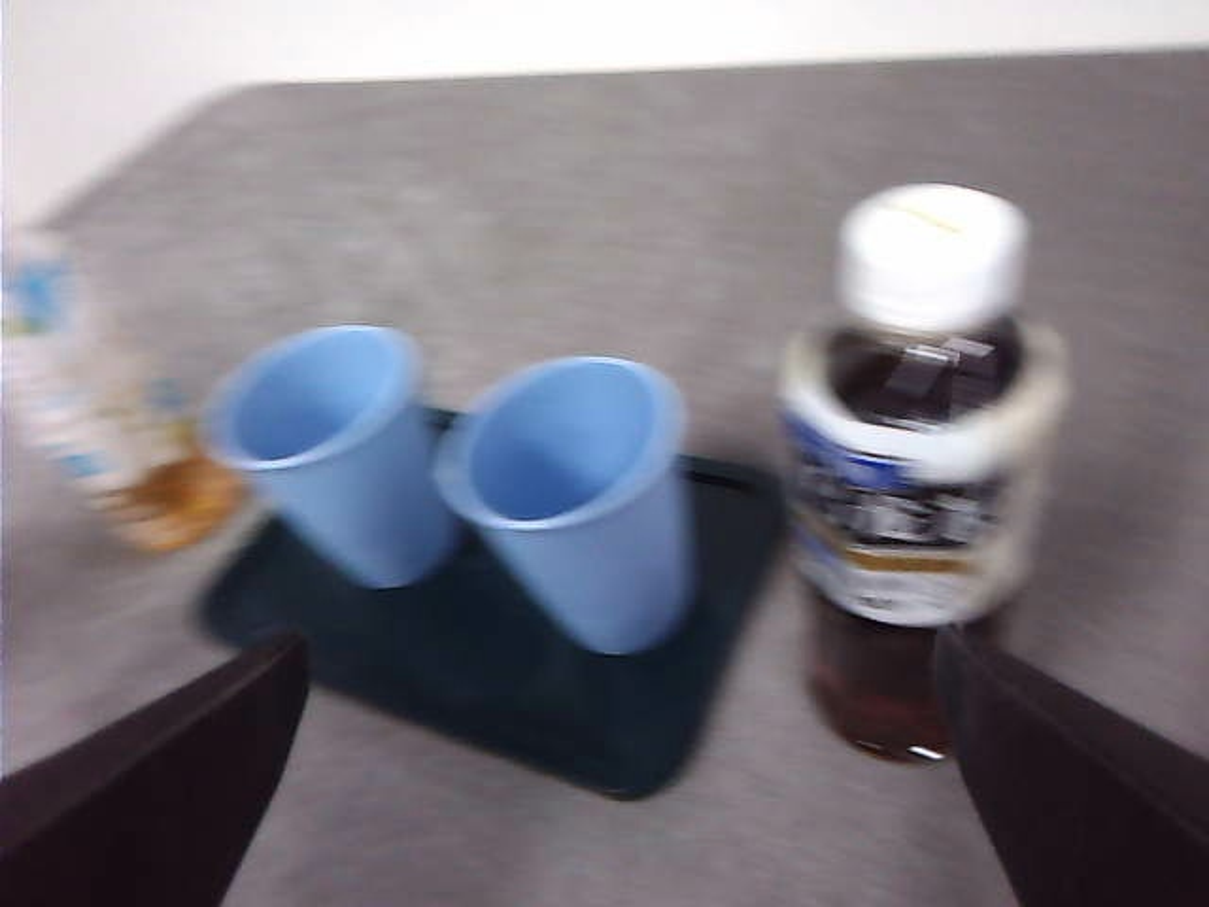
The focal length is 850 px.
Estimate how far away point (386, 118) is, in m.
0.804
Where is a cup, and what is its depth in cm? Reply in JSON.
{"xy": [322, 424], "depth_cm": 39.8}
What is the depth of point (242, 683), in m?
0.103
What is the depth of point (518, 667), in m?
0.367
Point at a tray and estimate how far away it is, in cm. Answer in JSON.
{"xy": [450, 652], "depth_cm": 38.0}
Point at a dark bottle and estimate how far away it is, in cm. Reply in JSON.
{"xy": [920, 407], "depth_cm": 19.3}
